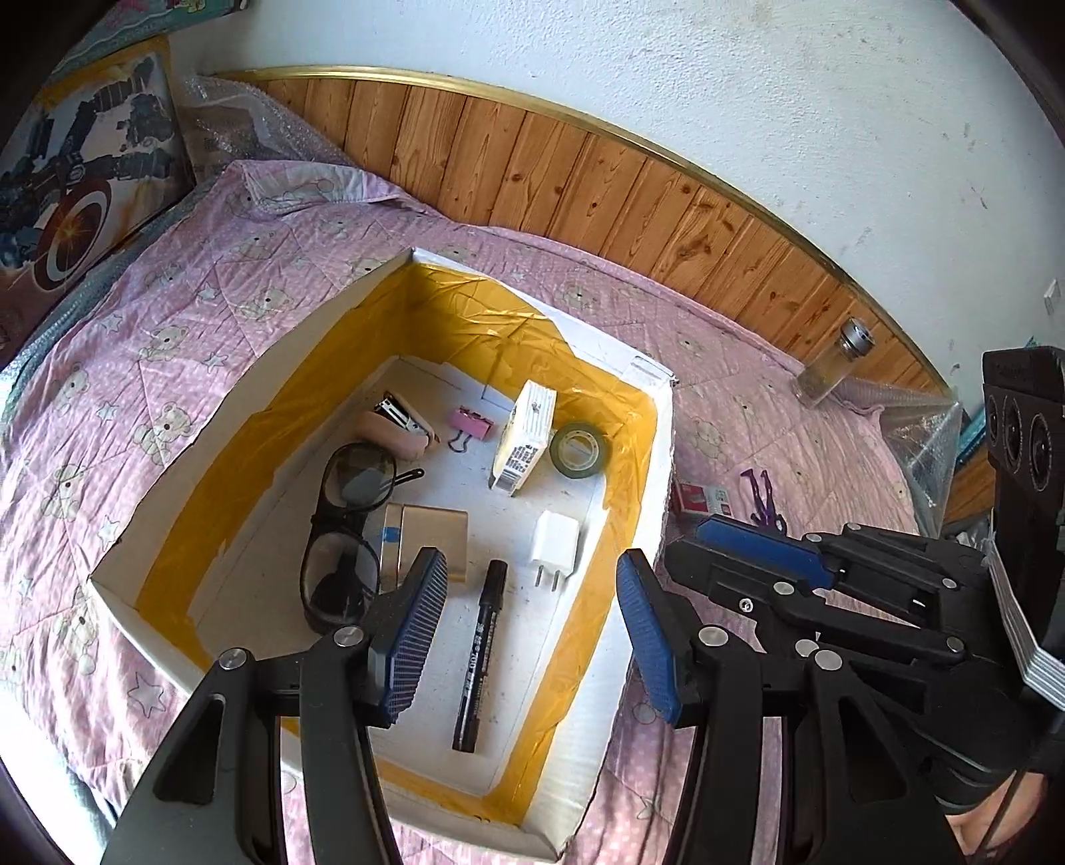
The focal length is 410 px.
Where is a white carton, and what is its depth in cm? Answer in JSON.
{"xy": [525, 438], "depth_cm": 26.8}
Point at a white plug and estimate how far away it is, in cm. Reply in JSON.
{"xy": [554, 549], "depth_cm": 28.8}
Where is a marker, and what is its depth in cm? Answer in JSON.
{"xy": [480, 655], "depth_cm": 23.4}
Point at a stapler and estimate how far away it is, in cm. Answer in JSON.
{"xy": [399, 429], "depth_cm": 29.7}
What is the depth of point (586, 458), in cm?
34.4
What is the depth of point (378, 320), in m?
0.289
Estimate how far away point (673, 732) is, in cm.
24.5
